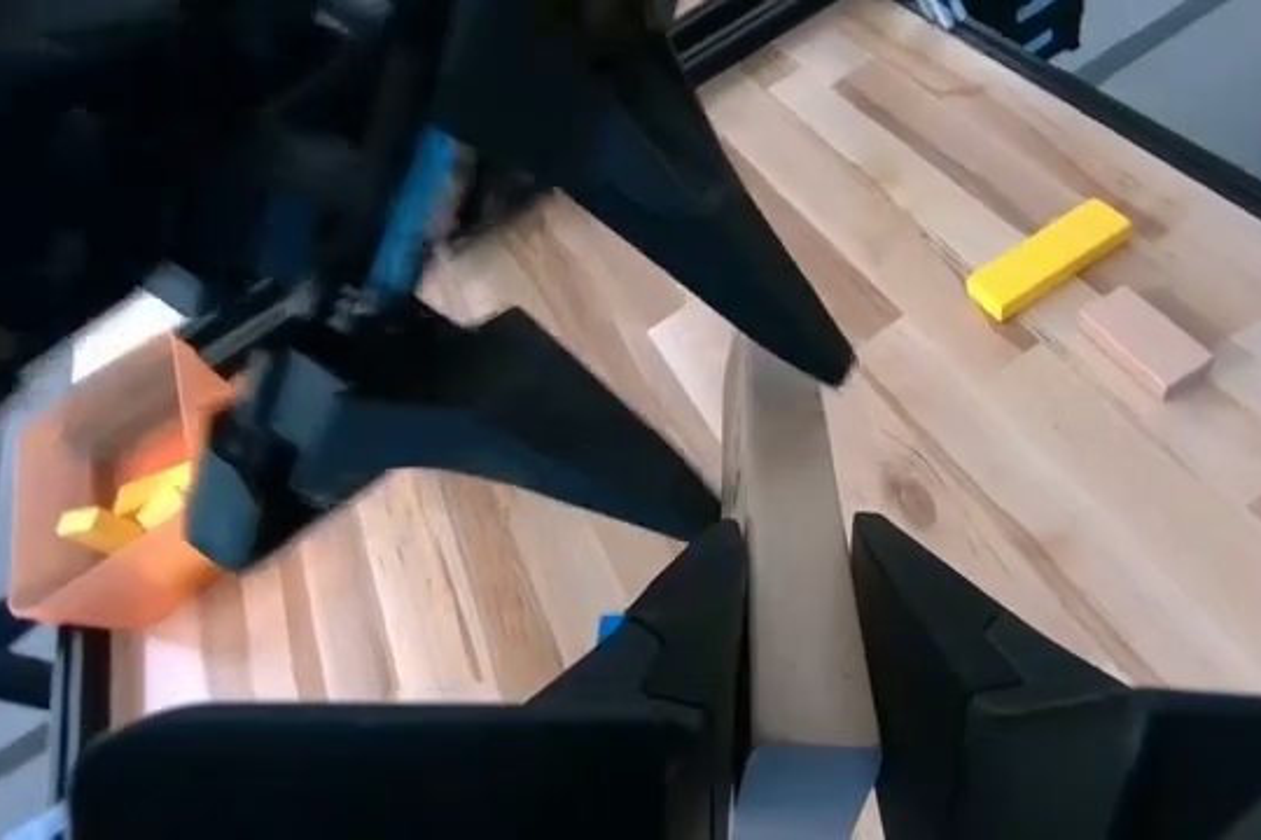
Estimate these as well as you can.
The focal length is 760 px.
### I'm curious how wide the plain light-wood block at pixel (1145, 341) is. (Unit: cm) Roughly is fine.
3 cm

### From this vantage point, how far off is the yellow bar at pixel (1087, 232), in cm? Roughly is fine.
42 cm

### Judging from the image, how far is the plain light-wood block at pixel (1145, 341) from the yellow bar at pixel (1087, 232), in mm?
80 mm

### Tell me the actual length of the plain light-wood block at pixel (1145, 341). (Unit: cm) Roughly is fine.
6 cm

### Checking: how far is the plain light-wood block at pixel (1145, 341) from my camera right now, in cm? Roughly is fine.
38 cm

